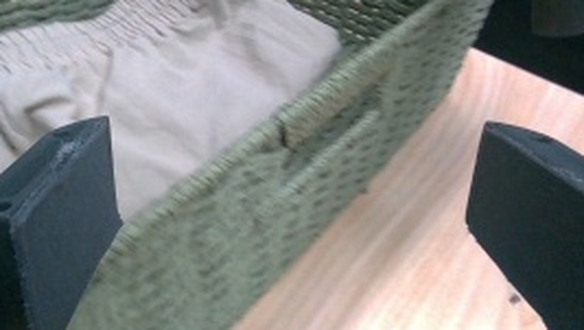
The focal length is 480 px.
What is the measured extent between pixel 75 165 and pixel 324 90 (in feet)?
0.384

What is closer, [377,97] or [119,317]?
[119,317]

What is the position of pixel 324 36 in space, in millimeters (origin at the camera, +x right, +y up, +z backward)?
(24, 98, -358)

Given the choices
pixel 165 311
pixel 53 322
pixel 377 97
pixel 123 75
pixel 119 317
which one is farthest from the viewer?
pixel 123 75

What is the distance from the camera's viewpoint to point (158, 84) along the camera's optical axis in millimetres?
293

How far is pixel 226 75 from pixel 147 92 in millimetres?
65

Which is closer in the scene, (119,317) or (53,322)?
(53,322)

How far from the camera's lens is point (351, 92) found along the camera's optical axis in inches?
7.81

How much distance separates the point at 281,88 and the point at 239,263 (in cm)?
16.1

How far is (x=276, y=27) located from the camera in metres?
0.345

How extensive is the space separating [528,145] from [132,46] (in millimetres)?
274

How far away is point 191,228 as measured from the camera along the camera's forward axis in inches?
5.89

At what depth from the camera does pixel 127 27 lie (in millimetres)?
327

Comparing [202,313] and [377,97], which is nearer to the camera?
[202,313]

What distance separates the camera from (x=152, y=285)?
148mm

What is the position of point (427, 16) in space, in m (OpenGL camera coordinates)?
(0.064, 0.071, -0.229)

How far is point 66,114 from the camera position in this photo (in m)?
0.250

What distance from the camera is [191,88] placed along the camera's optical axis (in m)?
0.307

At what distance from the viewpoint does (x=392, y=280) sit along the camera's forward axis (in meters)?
0.267

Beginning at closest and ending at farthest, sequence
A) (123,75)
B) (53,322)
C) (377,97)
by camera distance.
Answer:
(53,322) → (377,97) → (123,75)

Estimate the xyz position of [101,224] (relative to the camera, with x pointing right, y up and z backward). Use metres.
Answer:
(-0.037, -0.011, -0.090)

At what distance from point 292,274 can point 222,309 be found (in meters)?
0.059
